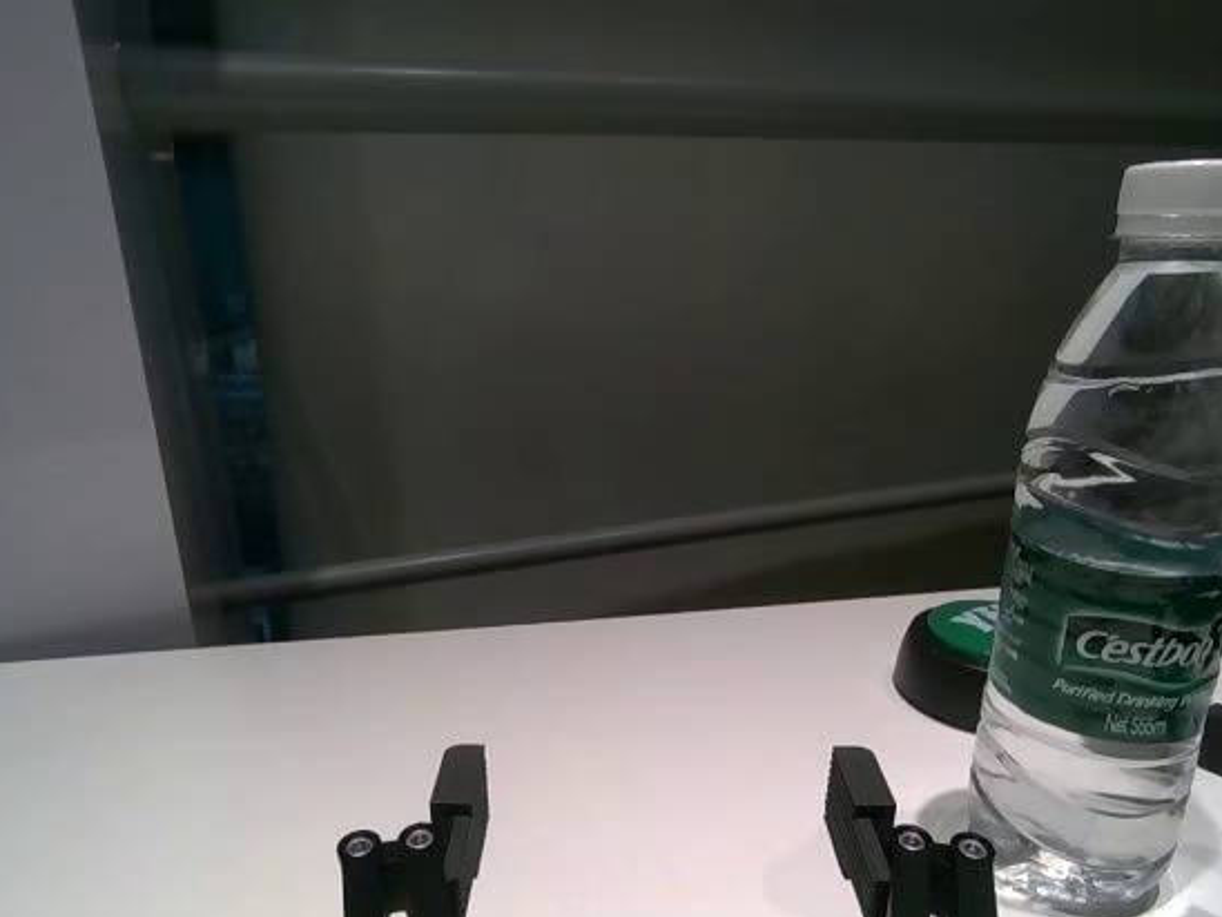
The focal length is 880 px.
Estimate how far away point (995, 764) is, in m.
0.287
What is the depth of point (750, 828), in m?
0.330
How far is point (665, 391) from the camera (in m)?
0.948
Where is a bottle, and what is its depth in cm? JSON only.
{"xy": [1142, 474], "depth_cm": 23.0}
